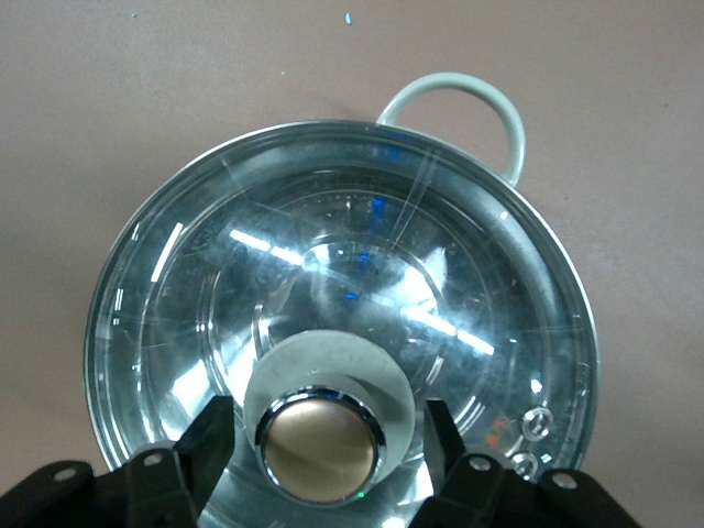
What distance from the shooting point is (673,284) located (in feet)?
1.044

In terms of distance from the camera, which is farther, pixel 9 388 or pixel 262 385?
pixel 9 388

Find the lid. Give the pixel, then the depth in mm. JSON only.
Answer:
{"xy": [331, 253], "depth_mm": 246}

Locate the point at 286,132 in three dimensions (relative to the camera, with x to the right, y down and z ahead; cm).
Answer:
(-3.0, -5.9, 18.5)

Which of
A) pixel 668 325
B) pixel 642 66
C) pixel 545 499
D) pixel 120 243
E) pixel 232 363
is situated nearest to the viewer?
pixel 545 499

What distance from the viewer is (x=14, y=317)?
35.0 cm

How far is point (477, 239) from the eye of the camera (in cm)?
21.0

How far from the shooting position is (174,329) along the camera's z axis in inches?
8.88

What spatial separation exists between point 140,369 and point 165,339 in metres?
0.019

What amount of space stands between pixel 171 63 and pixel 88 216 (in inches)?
5.33

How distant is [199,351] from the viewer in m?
0.238

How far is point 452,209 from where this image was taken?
207 mm

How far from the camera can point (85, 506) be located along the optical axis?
99mm

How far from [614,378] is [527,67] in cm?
24.5

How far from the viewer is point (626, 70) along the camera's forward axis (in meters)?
0.301

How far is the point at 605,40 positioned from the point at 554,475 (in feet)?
1.035

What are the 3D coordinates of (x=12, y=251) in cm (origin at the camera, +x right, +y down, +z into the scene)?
(-27.8, -1.4, 34.3)

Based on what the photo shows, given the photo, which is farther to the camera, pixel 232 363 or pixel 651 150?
pixel 651 150

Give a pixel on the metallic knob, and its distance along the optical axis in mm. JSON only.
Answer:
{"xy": [320, 441], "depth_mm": 142}
